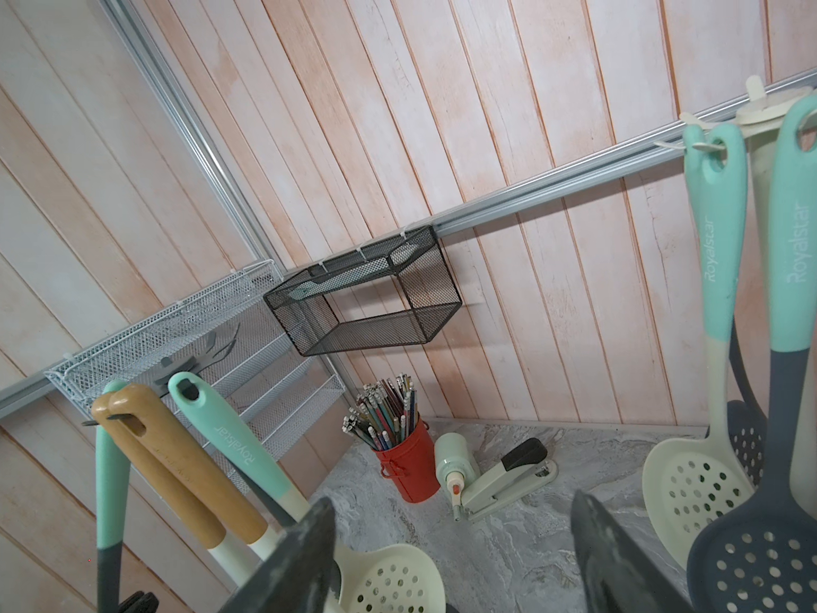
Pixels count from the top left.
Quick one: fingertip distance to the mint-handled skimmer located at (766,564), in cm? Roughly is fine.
roughly 27 centimetres
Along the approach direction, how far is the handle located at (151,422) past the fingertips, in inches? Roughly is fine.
roughly 4 inches
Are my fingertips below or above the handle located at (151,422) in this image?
below
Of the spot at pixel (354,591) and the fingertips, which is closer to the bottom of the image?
the spot at pixel (354,591)
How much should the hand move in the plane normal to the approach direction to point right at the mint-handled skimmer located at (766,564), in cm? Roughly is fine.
right 21 centimetres; down 16 centimetres
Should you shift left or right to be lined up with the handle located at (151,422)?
left
